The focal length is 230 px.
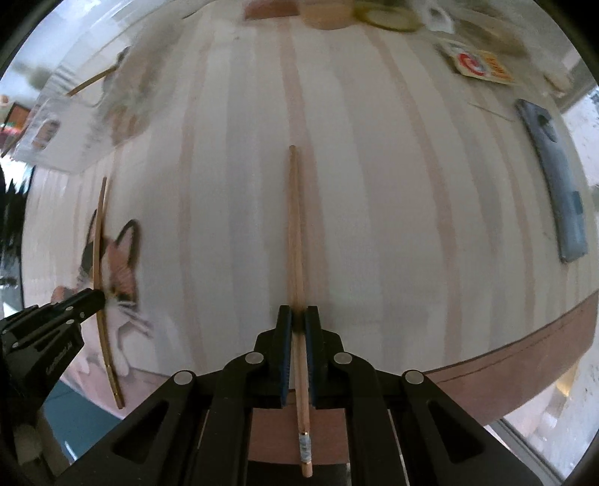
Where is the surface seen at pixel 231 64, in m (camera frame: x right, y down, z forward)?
(-0.069, -0.196, 0.165)

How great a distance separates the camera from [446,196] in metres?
0.134

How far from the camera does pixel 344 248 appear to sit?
142 mm

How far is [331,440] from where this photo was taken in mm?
132

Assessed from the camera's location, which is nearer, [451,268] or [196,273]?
[451,268]

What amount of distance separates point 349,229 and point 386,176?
4.6 centimetres

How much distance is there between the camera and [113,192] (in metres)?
0.174

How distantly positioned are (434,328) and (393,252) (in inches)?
2.35

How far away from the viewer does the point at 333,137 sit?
147 millimetres

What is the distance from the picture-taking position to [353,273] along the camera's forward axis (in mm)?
140

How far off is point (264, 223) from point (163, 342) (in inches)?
5.04

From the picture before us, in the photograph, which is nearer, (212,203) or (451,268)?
(451,268)

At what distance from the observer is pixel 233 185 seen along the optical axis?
0.155 metres

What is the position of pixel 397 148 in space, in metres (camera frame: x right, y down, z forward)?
(0.070, -0.077, 0.141)

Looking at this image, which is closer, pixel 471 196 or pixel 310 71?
pixel 471 196

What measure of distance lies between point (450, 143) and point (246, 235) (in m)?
0.171

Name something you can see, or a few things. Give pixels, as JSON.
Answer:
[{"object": "clear organizer tray", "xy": [71, 123]}, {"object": "counter", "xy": [562, 359]}, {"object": "phone", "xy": [554, 183]}]

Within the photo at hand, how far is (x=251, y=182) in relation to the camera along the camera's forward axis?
0.153 metres
